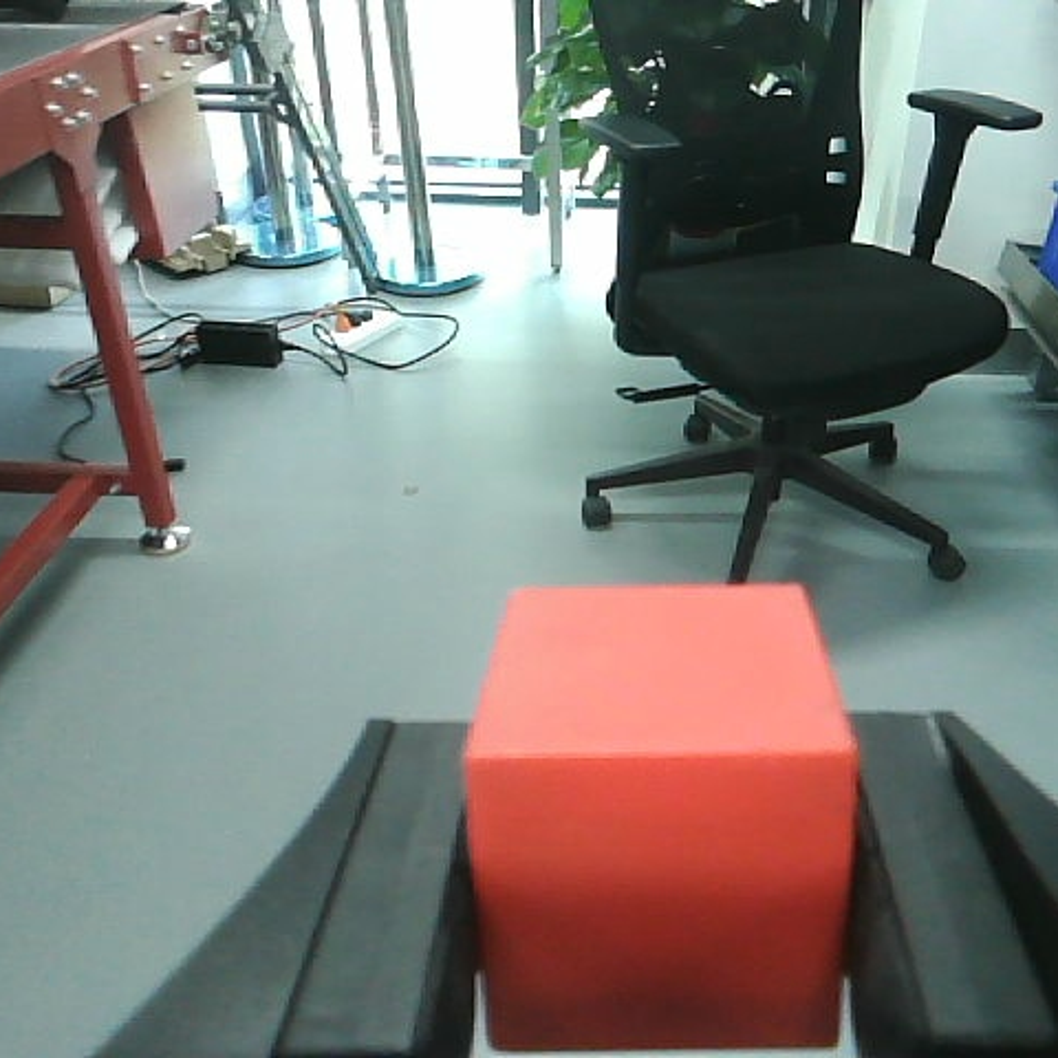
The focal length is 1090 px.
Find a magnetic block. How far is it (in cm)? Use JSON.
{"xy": [664, 759], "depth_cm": 9.3}
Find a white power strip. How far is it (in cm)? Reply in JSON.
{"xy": [386, 325], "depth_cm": 263.1}
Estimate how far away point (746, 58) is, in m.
1.859
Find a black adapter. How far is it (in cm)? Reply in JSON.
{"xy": [223, 342], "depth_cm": 244.3}
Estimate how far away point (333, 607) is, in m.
1.699
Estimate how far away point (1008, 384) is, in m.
2.411
